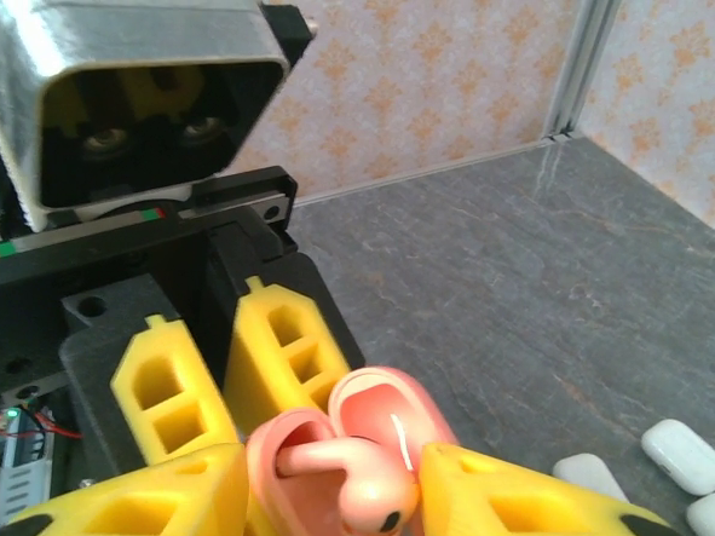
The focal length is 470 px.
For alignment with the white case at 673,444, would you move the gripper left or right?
Right.
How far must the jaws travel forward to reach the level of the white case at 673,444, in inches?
About 9.0 in.
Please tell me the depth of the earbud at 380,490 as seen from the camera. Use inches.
About 3.4 in.
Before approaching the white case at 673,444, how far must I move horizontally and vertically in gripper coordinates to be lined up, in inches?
11.3 in right; 8.7 in down.
